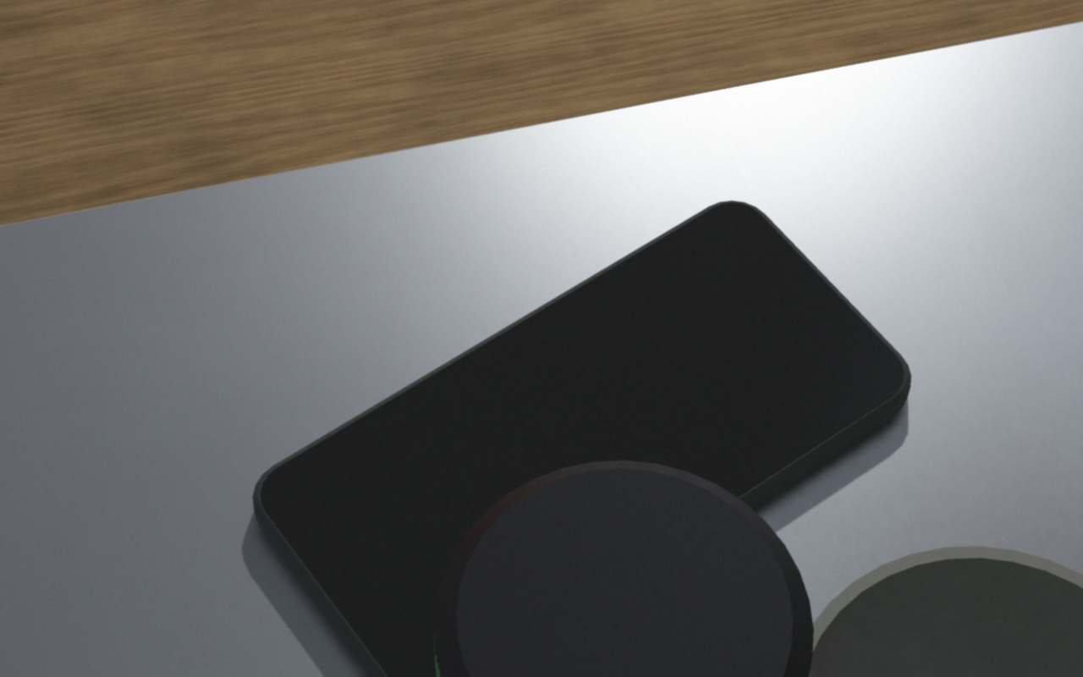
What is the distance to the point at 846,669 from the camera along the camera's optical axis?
0.500 meters

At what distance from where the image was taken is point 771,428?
537 mm

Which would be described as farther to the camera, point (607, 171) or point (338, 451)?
point (607, 171)

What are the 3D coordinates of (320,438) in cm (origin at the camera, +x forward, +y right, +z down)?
(53.6, -5.3, 2.4)

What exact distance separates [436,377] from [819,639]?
116 mm

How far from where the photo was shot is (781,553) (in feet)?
1.289

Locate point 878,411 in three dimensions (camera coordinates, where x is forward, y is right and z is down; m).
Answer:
(0.541, 0.082, 0.018)

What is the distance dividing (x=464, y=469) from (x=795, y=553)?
8.1 cm

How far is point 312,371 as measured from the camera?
55.5 centimetres

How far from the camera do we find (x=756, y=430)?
53.7cm

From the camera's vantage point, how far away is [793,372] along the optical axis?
546mm

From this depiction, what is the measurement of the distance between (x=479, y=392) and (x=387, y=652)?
0.072 metres

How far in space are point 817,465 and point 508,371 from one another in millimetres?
79

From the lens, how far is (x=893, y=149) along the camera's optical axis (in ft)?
1.951

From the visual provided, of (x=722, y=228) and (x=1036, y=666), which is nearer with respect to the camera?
(x=1036, y=666)

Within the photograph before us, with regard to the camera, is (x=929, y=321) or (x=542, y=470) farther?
(x=929, y=321)

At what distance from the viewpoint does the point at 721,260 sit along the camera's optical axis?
56.4 cm

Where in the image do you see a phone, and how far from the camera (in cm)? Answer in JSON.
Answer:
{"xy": [575, 385], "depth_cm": 54.3}
